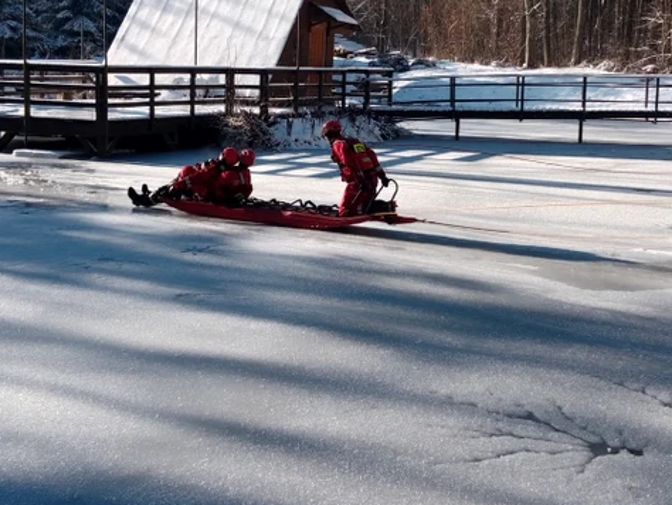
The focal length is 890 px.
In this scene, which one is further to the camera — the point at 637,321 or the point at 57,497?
the point at 637,321

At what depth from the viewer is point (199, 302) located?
5711 mm

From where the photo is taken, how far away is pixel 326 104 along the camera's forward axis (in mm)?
19372

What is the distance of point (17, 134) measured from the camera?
14.9 m

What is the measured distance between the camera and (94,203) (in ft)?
31.5

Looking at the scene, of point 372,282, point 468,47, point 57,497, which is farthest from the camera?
point 468,47

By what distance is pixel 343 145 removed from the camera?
26.8ft

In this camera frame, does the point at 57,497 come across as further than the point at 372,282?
No

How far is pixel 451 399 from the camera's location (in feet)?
13.8

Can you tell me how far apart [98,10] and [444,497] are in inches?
1599

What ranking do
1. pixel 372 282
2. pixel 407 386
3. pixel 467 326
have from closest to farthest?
pixel 407 386 → pixel 467 326 → pixel 372 282

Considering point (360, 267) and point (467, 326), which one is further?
point (360, 267)

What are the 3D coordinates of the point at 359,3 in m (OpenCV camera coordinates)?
(1.34, -14.15, 49.75)

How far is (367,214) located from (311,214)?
526 mm

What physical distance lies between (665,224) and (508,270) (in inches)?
115

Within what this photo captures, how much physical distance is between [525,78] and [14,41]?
78.6 feet

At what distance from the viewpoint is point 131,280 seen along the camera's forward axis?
6261mm

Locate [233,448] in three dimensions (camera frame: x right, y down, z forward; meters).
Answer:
(-0.41, 0.77, 3.64)

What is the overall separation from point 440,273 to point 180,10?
17895 mm

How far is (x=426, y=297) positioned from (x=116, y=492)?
10.1 ft

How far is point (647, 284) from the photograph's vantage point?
648 cm

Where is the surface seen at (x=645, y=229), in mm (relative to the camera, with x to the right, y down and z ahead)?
(3025, -235, 8689)

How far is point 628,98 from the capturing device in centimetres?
2618
